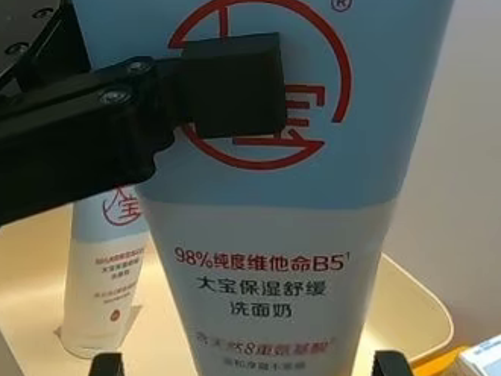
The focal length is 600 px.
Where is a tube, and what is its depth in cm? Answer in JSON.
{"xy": [110, 234], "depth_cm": 39.9}
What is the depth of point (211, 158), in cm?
13.3
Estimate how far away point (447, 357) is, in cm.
45.6
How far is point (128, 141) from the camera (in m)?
0.124
